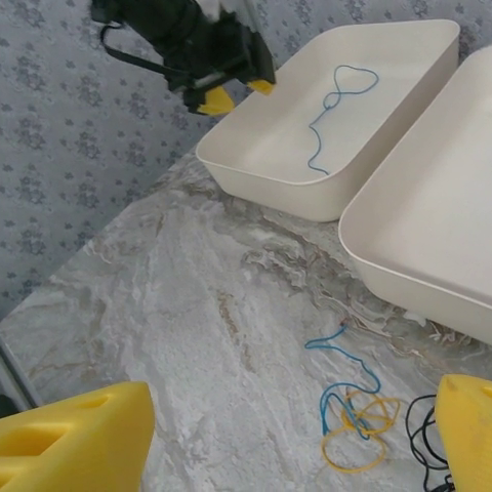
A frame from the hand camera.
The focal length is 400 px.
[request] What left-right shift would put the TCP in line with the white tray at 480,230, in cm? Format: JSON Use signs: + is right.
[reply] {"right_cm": 19.1}
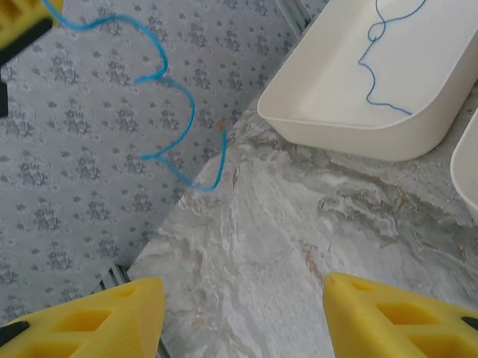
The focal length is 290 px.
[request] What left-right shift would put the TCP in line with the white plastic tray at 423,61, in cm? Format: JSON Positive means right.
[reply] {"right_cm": 24.9}
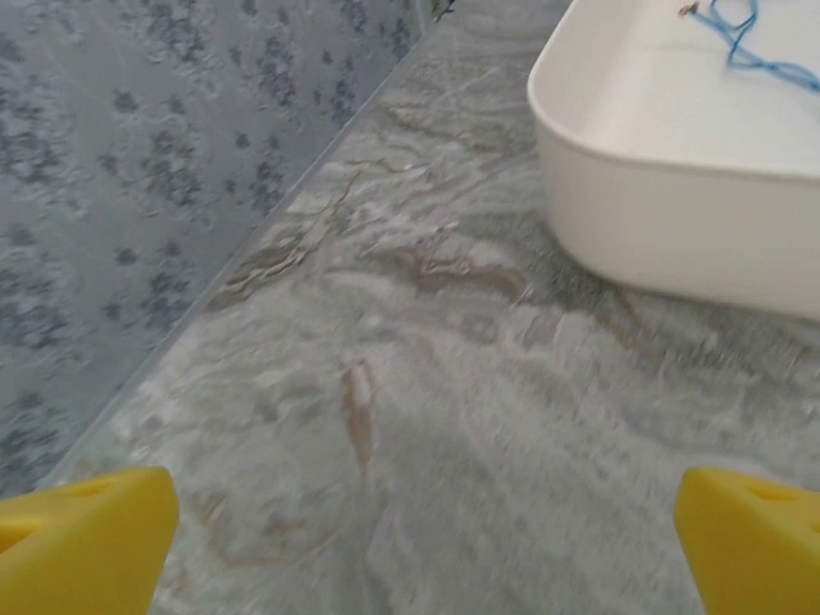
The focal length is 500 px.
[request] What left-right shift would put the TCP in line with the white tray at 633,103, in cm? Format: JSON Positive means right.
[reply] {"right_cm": 12.0}
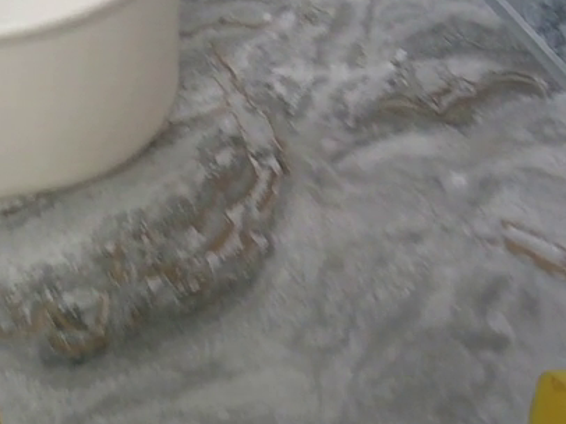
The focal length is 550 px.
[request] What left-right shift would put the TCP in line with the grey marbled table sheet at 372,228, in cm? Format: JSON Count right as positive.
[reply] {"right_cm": 3.9}
